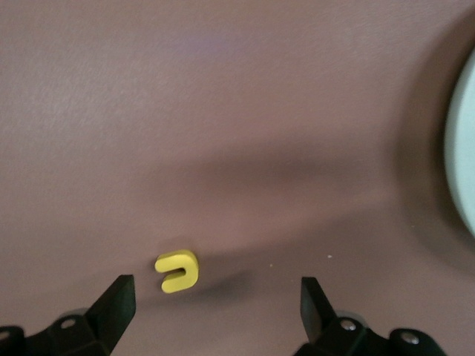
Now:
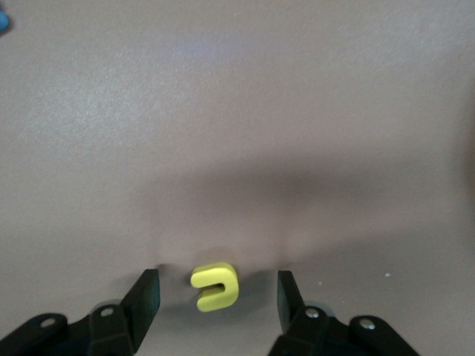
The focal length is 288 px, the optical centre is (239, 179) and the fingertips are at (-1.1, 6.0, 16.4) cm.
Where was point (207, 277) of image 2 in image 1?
[170, 263]
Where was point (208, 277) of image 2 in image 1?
[171, 262]
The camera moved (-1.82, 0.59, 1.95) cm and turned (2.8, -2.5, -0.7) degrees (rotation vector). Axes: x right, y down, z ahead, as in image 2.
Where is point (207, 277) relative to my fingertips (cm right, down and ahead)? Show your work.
Match in image 1: (170, 263)
Lens distortion: small
With the camera's turn undone = (170, 263) rotated by (-2.8, 2.5, 0.7) degrees = (181, 277)
Disparity in x = 181 - 207 = -26 px
Pixels from centre = 181 - 239 = -58 px
Depth = (focal length * move right - pixels from centre * move ahead) / disparity = (288 * (-1.82) - (-58) * 1.95) / (-26) = (-524.16 - (-113.1)) / (-26) = -411.06 / (-26) = 15.8 cm
Right of the camera = (x - centre x) * depth / focal length = (207 - 239) * 15.8 / 288 = -1.8 cm
Down from the camera = (y - centre y) * depth / focal length = (277 - 179) * 15.8 / 288 = 5.4 cm
From the fingertips = (right, down, depth) - fingertips = (-1.8, 5.4, 15.8) - (-1.1, 6.0, 16.4) = (-0.7, -0.6, -0.6) cm
Between the fingers? yes
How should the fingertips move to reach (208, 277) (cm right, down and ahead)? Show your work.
Match in image 1: (171, 262)
Lens distortion: small
With the camera's turn undone = (171, 262) rotated by (-2.8, 2.5, 0.7) degrees = (182, 276)
Disparity in x = 182 - 208 = -26 px
Pixels from centre = 182 - 239 = -57 px
Depth = (focal length * move right - pixels from centre * move ahead) / disparity = (288 * (-1.82) - (-57) * 1.95) / (-26) = (-524.16 - (-111.15)) / (-26) = -413.01 / (-26) = 15.9 cm
Right of the camera = (x - centre x) * depth / focal length = (208 - 239) * 15.9 / 288 = -1.7 cm
Down from the camera = (y - centre y) * depth / focal length = (277 - 179) * 15.9 / 288 = 5.4 cm
From the fingertips = (right, down, depth) - fingertips = (-1.7, 5.4, 15.9) - (-1.1, 6.0, 16.4) = (-0.6, -0.6, -0.5) cm
Between the fingers? yes
